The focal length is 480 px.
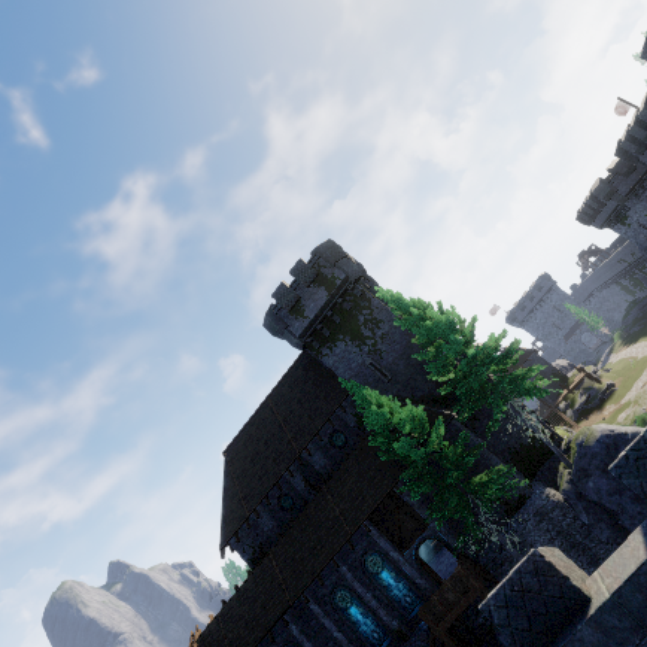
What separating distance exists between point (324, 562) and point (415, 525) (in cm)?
609

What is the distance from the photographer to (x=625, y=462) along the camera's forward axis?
7.40 meters

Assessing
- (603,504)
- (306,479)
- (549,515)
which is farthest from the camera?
(306,479)

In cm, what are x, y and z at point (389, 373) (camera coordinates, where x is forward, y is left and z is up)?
(3271, -446, -332)

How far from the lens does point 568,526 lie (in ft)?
82.9

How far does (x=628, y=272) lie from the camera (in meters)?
77.0

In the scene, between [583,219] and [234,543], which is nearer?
[234,543]

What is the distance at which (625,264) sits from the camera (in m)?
73.5

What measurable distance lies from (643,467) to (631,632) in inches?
88.6

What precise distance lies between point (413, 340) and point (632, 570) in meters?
21.2

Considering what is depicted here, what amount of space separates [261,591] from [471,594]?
14418mm

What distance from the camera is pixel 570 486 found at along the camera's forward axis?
24334 millimetres

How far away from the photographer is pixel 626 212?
5131 cm

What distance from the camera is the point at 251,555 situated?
35.0m

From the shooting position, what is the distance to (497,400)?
23.5 meters

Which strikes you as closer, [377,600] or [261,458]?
[377,600]

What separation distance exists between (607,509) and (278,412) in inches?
860

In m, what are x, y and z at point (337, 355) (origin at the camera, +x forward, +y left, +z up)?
(34.04, -0.96, -2.21)

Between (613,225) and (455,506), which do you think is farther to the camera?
(613,225)

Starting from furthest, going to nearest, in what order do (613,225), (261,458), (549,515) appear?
1. (613,225)
2. (261,458)
3. (549,515)

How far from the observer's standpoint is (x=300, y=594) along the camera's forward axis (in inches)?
1178

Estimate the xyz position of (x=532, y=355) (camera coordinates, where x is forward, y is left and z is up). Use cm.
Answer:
(6867, -2946, -437)

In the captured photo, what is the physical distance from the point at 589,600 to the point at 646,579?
89 centimetres
